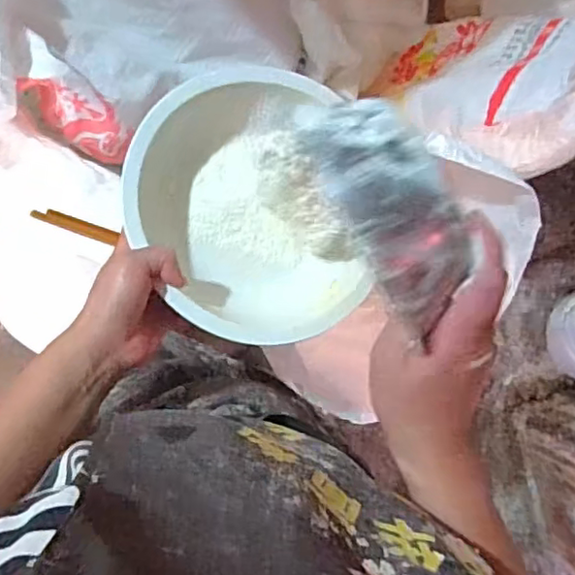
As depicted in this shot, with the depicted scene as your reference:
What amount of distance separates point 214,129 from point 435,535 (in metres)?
0.351

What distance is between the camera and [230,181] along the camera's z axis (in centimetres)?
51.4

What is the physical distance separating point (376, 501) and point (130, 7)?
0.735m

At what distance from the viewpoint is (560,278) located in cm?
143.1

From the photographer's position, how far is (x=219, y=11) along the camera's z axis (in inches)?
32.25

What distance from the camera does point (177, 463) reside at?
0.829 ft

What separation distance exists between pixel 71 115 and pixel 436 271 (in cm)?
55.2

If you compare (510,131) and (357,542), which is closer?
(357,542)

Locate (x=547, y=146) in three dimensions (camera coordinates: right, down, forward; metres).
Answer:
(0.321, -0.174, 0.777)

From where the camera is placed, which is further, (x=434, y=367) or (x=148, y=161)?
(x=148, y=161)

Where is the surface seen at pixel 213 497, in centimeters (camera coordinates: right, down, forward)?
(-2.9, 8.2, 23.8)

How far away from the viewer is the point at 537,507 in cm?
138.7

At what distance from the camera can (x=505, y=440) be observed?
1.422 m

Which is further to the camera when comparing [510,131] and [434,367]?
[510,131]

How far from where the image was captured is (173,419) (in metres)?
0.290

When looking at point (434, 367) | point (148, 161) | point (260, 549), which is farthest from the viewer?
point (148, 161)

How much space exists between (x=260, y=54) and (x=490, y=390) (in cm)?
93.4

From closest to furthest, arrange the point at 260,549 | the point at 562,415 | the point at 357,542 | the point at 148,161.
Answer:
the point at 260,549 → the point at 357,542 → the point at 148,161 → the point at 562,415

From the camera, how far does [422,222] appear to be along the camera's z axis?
309 millimetres

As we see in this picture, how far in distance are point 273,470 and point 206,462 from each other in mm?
29

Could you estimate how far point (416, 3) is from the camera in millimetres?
1019

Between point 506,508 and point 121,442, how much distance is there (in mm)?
1370

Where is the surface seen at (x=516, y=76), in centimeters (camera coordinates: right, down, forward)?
(29.1, -27.0, 79.9)
